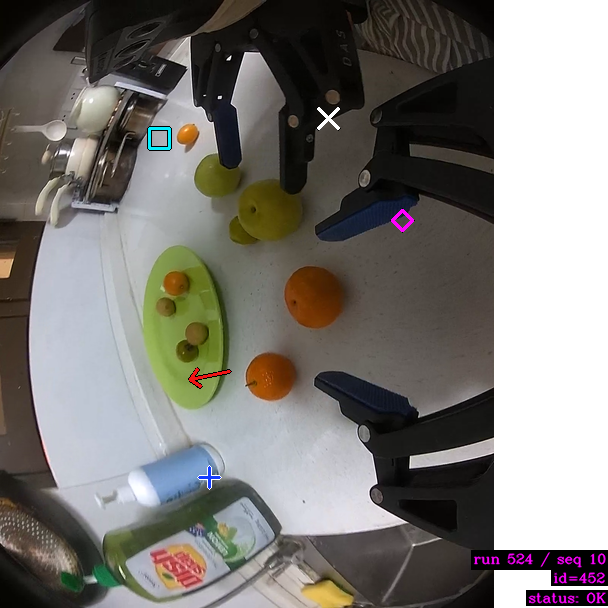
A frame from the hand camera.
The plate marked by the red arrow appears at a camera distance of 0.295 meters.
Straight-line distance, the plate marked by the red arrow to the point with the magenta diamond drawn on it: 0.297 meters.
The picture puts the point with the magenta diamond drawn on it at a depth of 0.129 meters.
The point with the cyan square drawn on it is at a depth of 0.421 meters.
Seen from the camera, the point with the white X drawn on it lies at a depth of 0.078 meters.
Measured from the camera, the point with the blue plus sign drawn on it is 0.248 meters away.
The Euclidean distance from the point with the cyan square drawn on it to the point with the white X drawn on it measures 0.544 meters.
